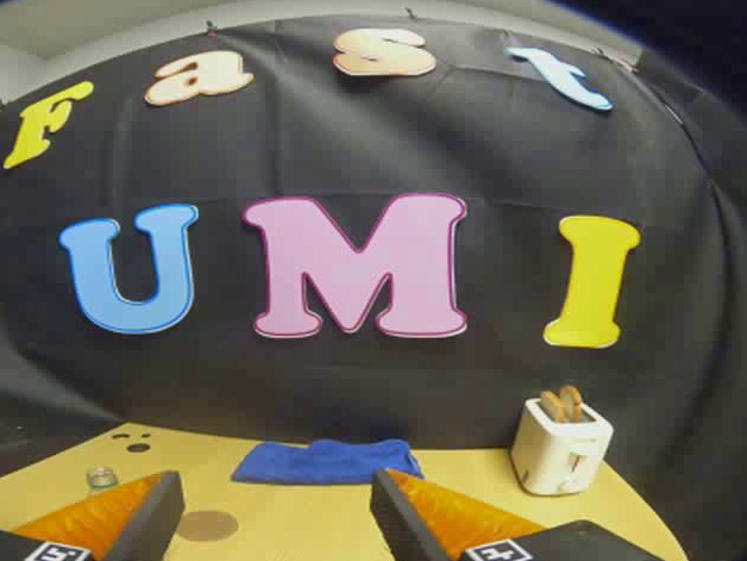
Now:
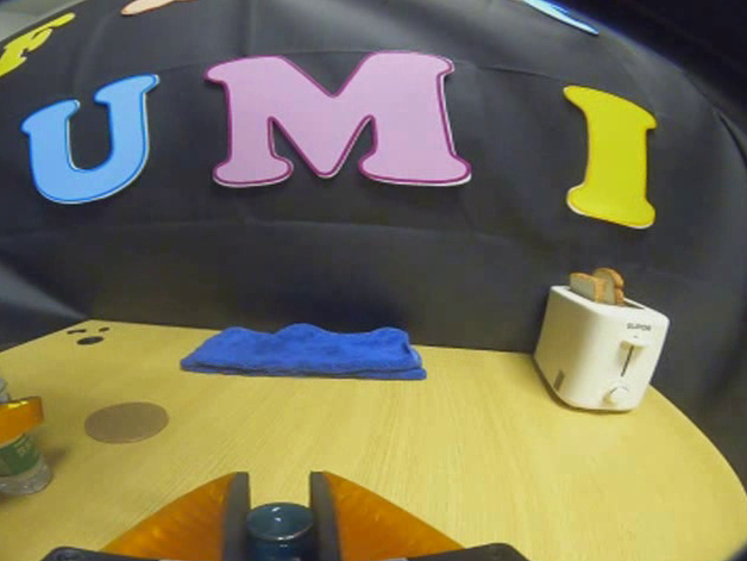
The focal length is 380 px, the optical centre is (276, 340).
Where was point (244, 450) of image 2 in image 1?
[298, 545]
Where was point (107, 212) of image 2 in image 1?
[153, 340]
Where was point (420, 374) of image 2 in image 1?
[419, 478]
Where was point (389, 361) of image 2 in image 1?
[396, 470]
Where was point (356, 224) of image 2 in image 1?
[371, 362]
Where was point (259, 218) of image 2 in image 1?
[291, 355]
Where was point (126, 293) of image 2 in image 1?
[168, 405]
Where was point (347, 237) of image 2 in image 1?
[364, 372]
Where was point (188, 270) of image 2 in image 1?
[227, 392]
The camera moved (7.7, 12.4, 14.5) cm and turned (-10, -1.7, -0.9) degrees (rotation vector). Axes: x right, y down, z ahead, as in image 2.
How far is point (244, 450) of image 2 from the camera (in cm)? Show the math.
Match in image 1: (298, 545)
Lens distortion: too large to triangulate
Estimated depth: about 36.5 cm
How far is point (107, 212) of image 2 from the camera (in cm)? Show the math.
Match in image 1: (153, 340)
Lens distortion: too large to triangulate
Estimated depth: about 63.4 cm
